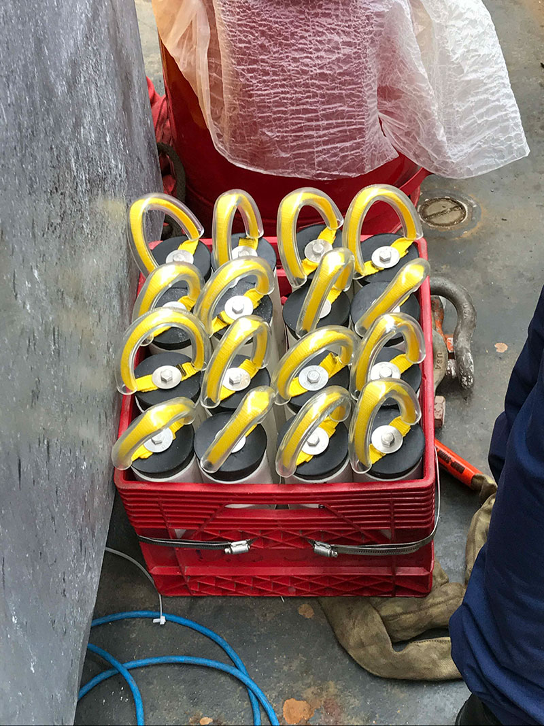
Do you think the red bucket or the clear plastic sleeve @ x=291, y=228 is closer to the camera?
The clear plastic sleeve sits closer.
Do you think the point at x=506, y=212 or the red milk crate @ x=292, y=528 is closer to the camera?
The red milk crate @ x=292, y=528 sits closer.
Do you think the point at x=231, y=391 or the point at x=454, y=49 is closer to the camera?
The point at x=231, y=391 sits closer.
